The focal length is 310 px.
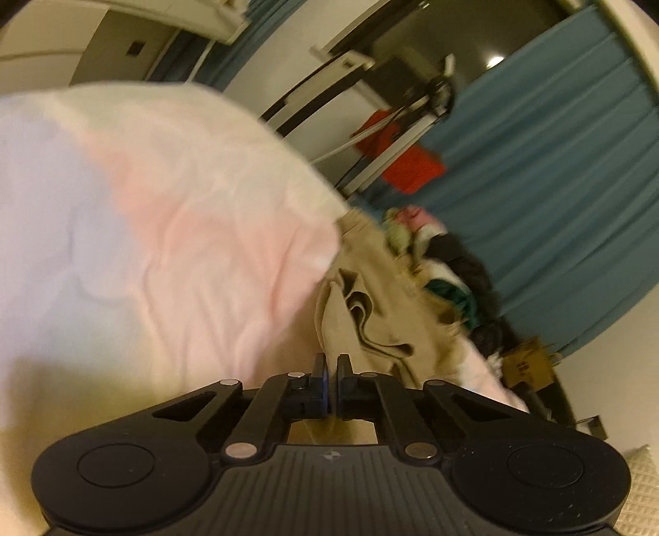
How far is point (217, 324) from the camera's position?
0.203 meters

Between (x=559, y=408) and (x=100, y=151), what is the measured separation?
1992 mm

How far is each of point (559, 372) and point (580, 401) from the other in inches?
13.09

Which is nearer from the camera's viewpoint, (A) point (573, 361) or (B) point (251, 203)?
(B) point (251, 203)

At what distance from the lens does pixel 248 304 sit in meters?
0.235

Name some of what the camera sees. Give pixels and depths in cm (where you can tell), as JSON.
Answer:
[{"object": "large pastel garment", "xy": [173, 230], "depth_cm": 21.6}, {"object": "crumpled tan garment", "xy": [370, 305]}, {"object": "cardboard box", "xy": [529, 363], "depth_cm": 143.4}]

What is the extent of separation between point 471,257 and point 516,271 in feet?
1.803

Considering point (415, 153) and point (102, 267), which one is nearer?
point (102, 267)

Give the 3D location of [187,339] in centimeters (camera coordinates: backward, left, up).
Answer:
(-17.8, 9.2, -3.3)

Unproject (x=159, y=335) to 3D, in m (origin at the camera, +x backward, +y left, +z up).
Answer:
(-0.165, 0.105, -0.029)

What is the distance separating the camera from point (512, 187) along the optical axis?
1.296 m

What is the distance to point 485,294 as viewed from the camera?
115.9 cm

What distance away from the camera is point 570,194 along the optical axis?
121.3 centimetres

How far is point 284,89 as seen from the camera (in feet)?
4.489

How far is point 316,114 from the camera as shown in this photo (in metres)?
1.379

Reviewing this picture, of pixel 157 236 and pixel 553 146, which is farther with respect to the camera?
pixel 553 146

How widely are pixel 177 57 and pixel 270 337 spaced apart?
1.803m

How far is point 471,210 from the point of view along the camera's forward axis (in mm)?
1406
